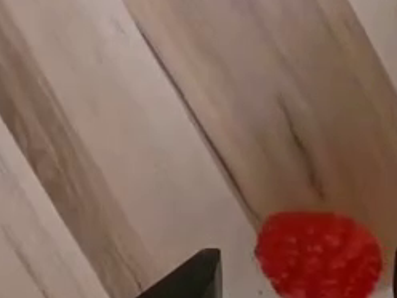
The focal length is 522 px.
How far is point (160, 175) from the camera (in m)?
0.13
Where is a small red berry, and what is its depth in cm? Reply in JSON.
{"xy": [322, 265], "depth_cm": 10.5}
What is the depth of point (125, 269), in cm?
13.4
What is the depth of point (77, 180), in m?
0.13
